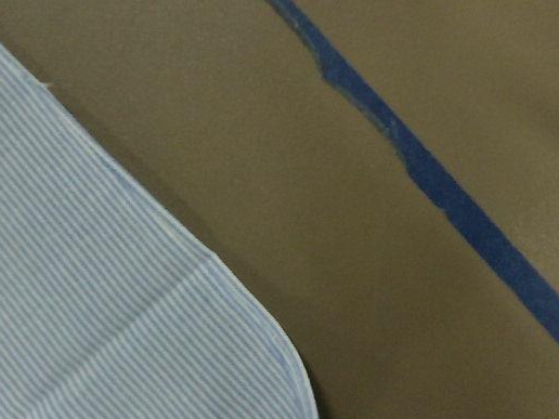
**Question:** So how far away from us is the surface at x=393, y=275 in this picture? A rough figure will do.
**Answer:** Around 158 mm.

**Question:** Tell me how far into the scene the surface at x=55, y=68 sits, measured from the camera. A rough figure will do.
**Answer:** 164 mm, roughly.

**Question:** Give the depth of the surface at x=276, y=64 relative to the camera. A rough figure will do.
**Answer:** The surface at x=276, y=64 sits about 160 mm away.

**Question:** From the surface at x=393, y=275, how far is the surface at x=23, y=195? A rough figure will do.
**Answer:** Roughly 123 mm in a straight line.

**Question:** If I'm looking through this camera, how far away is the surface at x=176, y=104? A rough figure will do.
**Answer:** The depth is 162 mm.

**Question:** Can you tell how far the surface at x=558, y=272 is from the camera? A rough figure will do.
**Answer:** About 155 mm.

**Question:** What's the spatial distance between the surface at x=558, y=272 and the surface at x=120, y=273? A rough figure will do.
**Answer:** Around 137 mm.

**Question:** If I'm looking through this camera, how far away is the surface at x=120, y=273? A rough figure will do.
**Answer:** About 162 mm.

